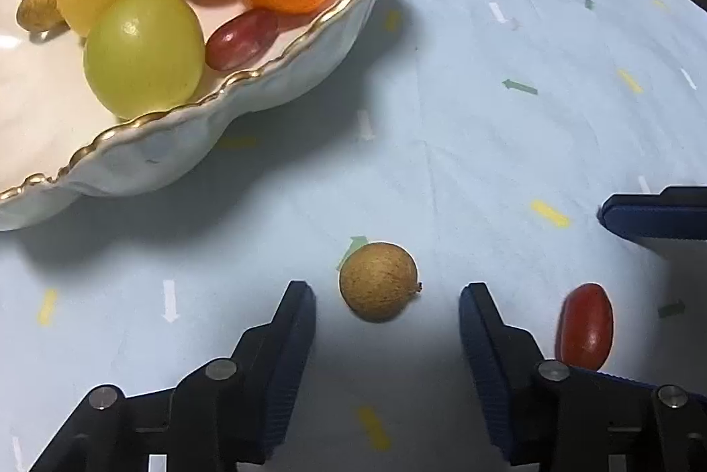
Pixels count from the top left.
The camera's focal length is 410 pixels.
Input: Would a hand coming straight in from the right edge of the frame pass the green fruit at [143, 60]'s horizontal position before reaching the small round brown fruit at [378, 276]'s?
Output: no
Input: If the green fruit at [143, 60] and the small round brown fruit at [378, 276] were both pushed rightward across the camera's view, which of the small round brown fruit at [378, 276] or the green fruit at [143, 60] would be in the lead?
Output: the small round brown fruit
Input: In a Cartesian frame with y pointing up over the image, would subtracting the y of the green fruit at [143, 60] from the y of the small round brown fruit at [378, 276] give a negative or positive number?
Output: negative
